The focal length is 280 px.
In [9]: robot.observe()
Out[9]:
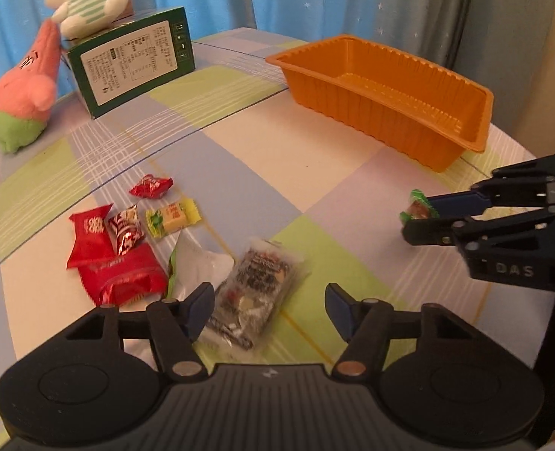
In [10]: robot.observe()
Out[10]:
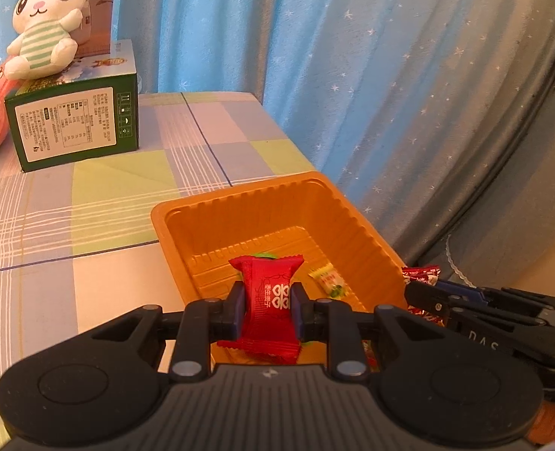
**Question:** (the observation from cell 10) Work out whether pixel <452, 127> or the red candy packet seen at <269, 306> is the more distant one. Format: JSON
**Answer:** {"answer": "pixel <452, 127>"}

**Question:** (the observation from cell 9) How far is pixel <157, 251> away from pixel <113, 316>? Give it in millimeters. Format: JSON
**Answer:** {"answer_mm": 143}

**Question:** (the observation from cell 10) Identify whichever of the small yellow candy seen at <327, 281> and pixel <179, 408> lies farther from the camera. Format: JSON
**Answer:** {"answer": "small yellow candy seen at <327, 281>"}

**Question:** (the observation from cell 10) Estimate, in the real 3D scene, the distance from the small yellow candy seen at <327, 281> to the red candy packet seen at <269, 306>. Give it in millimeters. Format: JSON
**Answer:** {"answer_mm": 178}

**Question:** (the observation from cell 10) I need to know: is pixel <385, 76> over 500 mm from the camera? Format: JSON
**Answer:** {"answer": true}

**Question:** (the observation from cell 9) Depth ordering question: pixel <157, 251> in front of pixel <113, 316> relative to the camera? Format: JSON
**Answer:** {"answer": false}

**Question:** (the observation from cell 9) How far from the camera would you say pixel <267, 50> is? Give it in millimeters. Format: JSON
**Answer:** {"answer_mm": 489}

